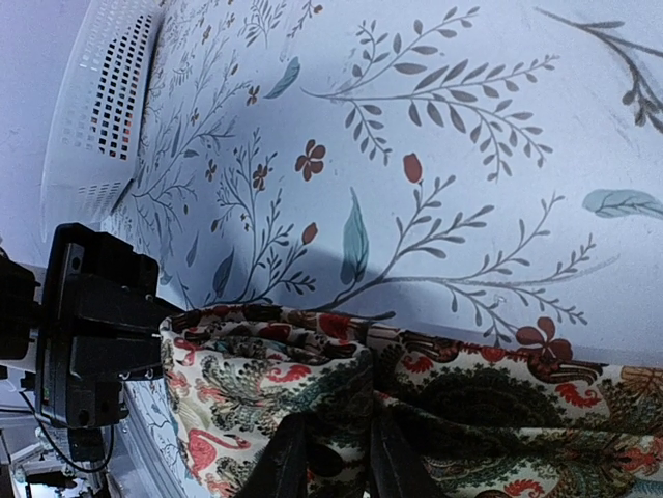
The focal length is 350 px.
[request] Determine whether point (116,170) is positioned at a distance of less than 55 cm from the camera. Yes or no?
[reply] yes
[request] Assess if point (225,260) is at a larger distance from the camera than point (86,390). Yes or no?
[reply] yes
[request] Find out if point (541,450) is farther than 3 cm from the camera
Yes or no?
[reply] yes
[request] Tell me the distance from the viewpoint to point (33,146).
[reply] 46.5 cm
